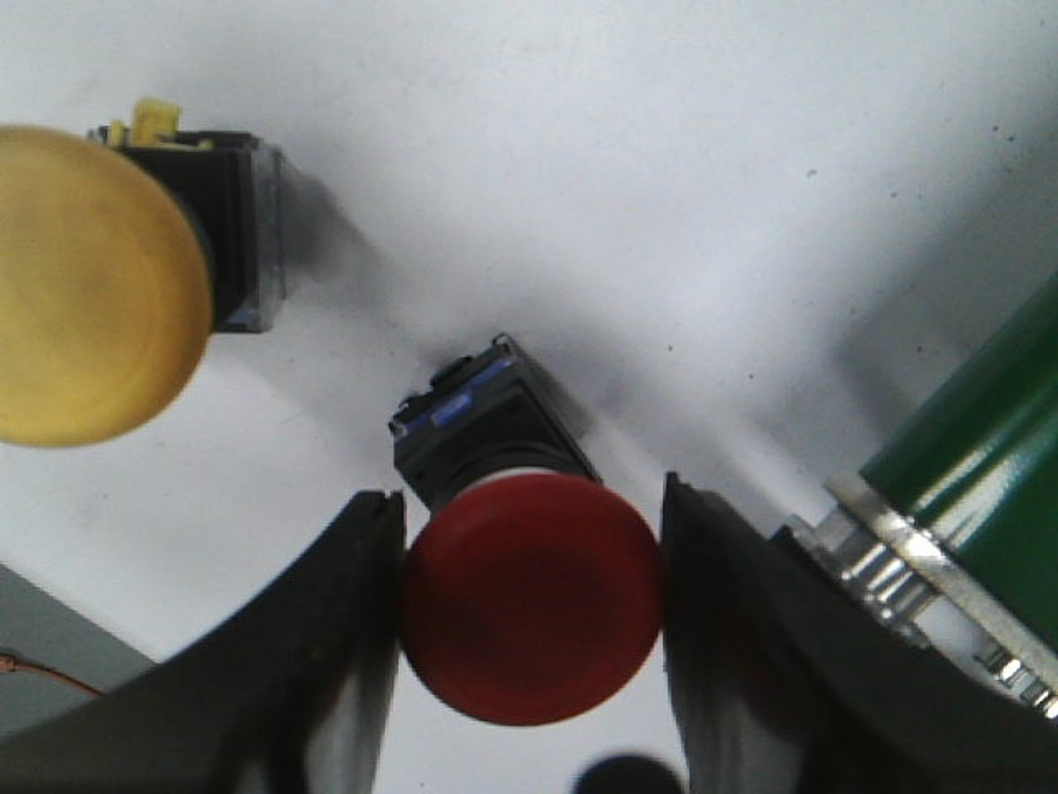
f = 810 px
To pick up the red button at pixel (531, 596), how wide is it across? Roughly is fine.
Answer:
Around 37 millimetres.
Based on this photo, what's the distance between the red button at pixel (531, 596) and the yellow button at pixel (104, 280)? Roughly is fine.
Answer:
Around 67 millimetres.
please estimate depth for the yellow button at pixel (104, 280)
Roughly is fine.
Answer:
Around 95 millimetres.
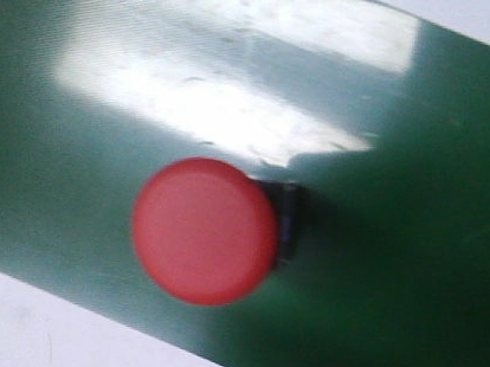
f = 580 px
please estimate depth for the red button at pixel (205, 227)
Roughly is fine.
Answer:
Around 127 millimetres.
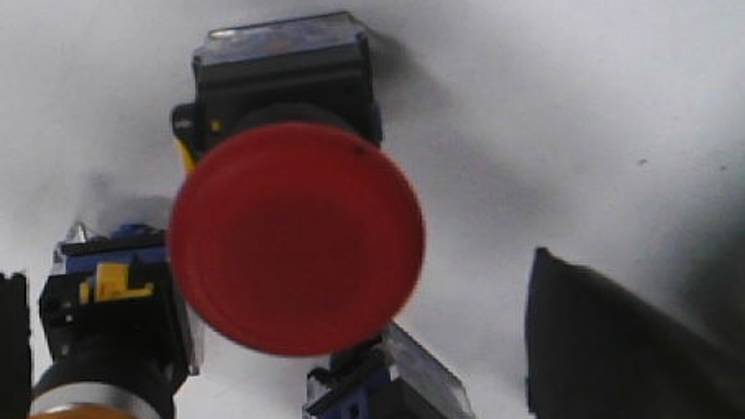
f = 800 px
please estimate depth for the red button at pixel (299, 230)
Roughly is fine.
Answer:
Around 118 millimetres.
